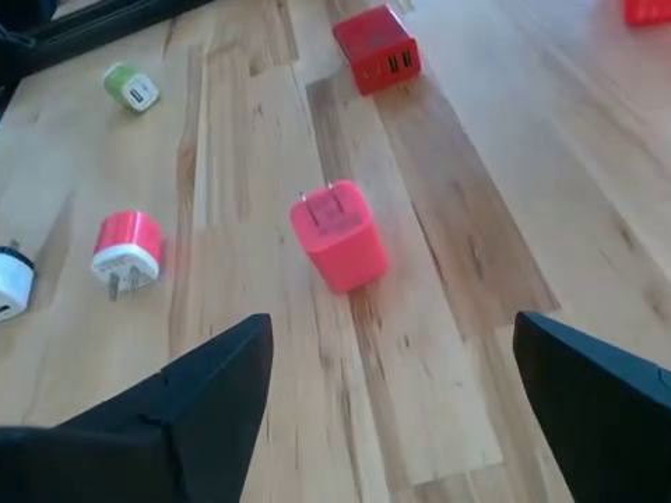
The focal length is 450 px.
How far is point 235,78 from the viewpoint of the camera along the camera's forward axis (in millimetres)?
379

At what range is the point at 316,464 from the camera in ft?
0.590

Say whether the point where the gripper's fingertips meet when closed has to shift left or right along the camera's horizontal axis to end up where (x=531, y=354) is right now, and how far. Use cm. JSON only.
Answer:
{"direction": "right", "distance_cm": 2.6}

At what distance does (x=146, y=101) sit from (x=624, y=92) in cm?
35.5

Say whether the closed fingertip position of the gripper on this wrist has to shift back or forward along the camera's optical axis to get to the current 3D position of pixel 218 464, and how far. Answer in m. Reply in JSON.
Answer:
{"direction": "back", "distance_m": 0.033}

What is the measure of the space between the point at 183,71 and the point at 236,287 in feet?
0.854

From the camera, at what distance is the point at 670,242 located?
0.185 meters

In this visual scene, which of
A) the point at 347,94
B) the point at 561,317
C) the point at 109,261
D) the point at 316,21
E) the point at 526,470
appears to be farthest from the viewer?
the point at 316,21

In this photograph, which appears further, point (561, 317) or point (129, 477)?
point (561, 317)

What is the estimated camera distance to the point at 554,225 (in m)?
0.207

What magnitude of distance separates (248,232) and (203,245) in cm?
2.9

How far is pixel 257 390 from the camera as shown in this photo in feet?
0.309

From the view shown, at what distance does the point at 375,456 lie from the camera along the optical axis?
175 millimetres

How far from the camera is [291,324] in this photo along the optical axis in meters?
0.222

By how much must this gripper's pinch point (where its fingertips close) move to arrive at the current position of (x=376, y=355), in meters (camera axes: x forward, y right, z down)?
(0.090, 0.002, 0.027)

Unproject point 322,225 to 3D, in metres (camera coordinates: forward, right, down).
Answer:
(0.201, -0.006, -0.011)

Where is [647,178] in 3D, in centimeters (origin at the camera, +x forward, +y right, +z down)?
(20.5, 14.8, -3.5)

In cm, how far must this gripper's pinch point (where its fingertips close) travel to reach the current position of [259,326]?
3.5

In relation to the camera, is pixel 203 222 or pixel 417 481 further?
pixel 203 222

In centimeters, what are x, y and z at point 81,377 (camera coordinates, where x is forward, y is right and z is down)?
(24.5, -13.4, 6.7)

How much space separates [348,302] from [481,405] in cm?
7.7

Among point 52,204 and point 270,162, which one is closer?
point 270,162

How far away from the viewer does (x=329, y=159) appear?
284mm

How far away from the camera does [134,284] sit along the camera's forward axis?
0.264 m

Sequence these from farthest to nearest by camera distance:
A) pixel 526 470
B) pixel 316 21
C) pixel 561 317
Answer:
pixel 316 21 > pixel 561 317 > pixel 526 470

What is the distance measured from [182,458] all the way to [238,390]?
2.1 centimetres

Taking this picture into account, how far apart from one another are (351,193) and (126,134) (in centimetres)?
26.0
